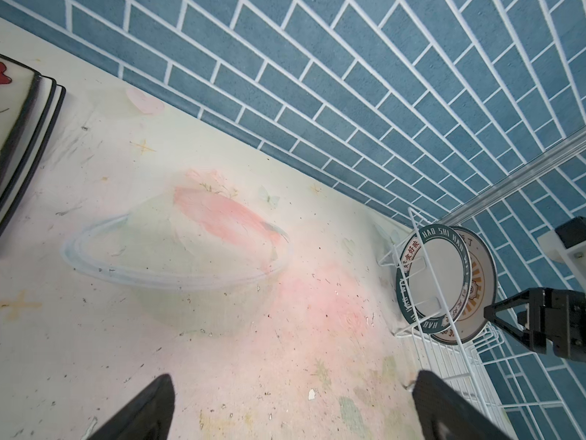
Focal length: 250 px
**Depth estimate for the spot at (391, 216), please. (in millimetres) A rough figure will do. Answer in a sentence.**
The depth is 762 mm.

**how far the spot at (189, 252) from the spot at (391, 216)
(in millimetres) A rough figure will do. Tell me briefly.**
635 mm or so.

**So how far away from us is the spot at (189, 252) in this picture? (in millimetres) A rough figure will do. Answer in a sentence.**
I'd estimate 294 mm.

